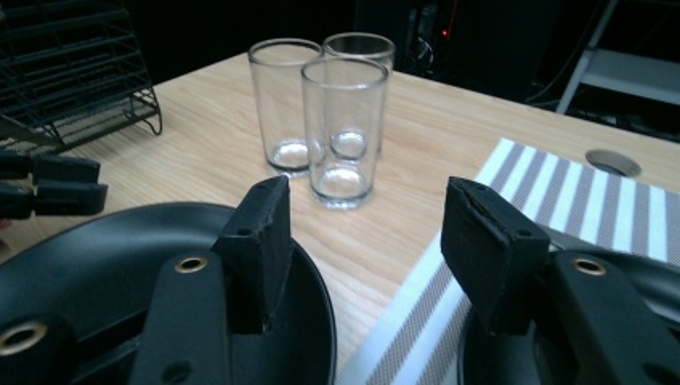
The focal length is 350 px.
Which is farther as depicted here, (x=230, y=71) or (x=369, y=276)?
(x=230, y=71)

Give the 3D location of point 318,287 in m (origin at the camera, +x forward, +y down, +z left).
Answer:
(0.195, 0.053, 0.012)

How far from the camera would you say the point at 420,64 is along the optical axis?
1.732m

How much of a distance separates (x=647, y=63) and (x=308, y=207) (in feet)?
5.620

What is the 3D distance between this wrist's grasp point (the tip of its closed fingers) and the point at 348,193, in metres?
0.178

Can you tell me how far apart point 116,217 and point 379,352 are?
0.641 feet

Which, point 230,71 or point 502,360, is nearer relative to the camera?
point 502,360

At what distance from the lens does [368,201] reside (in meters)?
0.307

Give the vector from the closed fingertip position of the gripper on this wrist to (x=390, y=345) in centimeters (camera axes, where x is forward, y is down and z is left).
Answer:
(9.5, 8.5, -2.2)

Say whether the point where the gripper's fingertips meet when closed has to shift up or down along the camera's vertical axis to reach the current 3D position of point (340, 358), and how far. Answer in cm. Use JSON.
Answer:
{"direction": "down", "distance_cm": 9.0}

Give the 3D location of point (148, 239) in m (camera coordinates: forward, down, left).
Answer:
(0.239, 0.033, 0.132)

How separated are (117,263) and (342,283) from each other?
0.489 feet

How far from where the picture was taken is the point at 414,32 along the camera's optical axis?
5.408 feet

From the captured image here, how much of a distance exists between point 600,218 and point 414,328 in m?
0.201

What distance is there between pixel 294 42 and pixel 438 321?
25.5cm

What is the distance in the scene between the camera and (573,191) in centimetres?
32.0

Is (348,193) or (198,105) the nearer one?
(348,193)

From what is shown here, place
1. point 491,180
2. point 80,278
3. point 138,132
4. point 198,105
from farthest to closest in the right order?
point 198,105 > point 138,132 > point 491,180 > point 80,278

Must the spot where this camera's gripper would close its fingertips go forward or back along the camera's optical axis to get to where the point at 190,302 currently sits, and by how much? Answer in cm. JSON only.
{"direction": "back", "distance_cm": 5.4}

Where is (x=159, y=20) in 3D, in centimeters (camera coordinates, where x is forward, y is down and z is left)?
(105.6, -52.8, 54.9)

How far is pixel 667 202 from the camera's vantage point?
1.015 ft

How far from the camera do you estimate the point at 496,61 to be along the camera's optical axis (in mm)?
1625

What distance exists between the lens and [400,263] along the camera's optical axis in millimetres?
255

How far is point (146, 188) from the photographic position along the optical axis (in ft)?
1.047

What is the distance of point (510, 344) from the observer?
19.6 centimetres

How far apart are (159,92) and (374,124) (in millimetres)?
359

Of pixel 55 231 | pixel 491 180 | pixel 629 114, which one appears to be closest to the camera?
pixel 55 231
